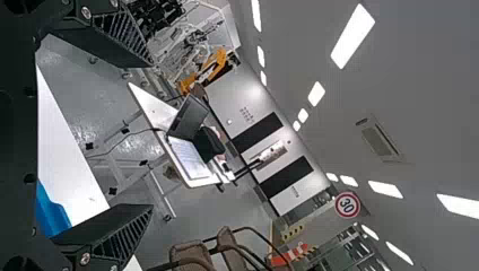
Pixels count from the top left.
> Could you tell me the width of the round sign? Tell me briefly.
0.44 m wide.
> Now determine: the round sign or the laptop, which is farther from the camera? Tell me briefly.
The round sign is more distant.
